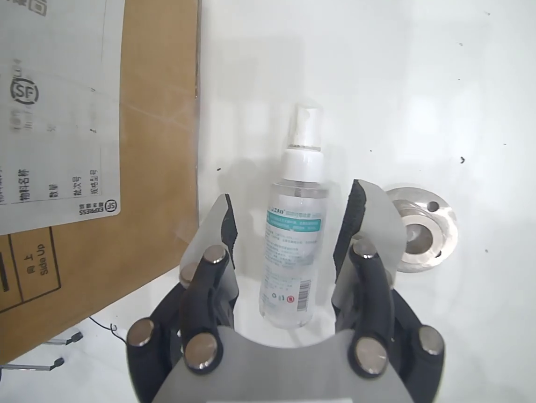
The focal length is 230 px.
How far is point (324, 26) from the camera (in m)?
0.143
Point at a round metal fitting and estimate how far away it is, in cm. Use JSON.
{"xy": [429, 220], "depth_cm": 12.3}
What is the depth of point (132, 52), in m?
0.120
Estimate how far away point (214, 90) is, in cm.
17.4
